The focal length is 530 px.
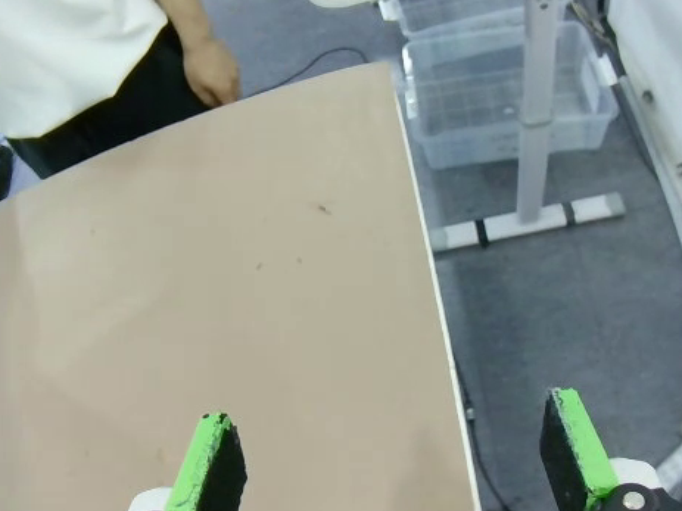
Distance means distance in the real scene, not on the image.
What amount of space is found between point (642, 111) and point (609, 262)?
0.58 meters

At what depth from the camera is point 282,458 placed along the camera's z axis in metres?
0.33

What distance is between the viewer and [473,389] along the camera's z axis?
4.067 ft

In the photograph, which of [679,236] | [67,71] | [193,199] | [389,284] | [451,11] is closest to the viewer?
[389,284]

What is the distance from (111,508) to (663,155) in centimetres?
159.6

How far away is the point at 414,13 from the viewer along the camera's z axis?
182.9 cm

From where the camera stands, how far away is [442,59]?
1.61 meters

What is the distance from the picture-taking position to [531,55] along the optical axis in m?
0.79

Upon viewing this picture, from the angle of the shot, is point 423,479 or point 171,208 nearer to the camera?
point 423,479

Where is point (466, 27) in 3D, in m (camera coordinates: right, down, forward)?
(0.381, -0.721, 1.543)

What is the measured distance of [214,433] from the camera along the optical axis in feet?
0.39

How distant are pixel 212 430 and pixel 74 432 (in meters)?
0.34

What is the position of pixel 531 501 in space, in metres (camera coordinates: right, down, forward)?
(0.432, 0.564, 1.083)

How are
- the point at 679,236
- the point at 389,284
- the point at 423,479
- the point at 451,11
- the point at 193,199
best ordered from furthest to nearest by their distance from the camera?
1. the point at 451,11
2. the point at 679,236
3. the point at 193,199
4. the point at 389,284
5. the point at 423,479

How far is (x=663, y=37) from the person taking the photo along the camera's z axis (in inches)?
49.06

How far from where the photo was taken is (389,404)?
1.066ft

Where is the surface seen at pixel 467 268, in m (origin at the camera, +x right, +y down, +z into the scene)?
(0.333, 0.034, 1.381)

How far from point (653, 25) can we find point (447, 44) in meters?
0.65

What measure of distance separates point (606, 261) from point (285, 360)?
1187 millimetres

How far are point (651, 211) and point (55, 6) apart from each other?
57.18 inches

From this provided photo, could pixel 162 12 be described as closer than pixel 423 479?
No

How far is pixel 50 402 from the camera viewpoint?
0.41m

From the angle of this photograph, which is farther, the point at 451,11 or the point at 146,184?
the point at 451,11
